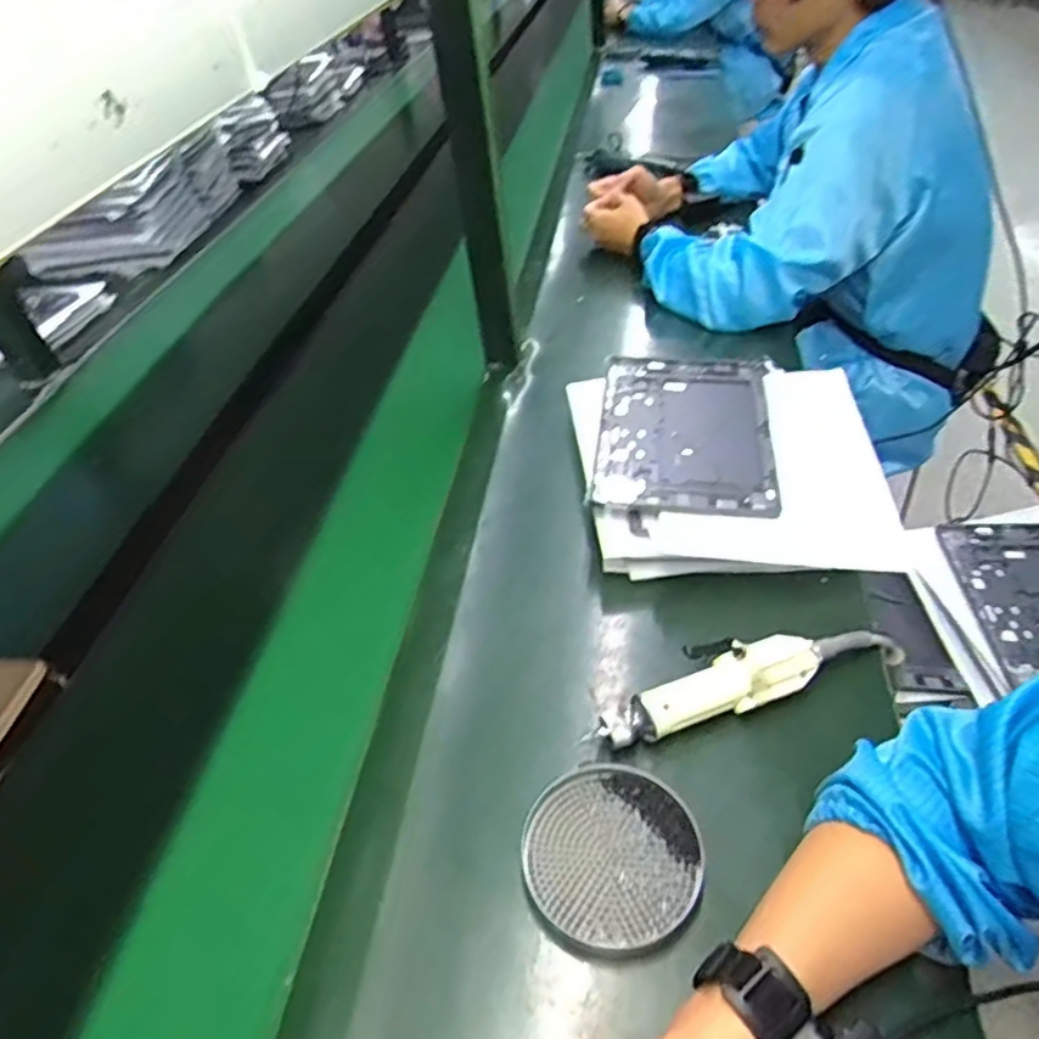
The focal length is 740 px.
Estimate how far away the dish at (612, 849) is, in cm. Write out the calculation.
Edge pixels: (610, 762), (610, 959)
True size: about 12.9 cm
Apparent size = 959 - 762 = 197 px
Distance = focal length * true size / apparent size = 740 * 12.9 / 197 = 48.5 cm
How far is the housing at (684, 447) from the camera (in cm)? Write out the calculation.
Edge pixels: (588, 489), (779, 489)
True size: about 19.4 cm
Apparent size = 779 - 588 = 191 px
Distance = focal length * true size / apparent size = 740 * 19.4 / 191 = 75.2 cm
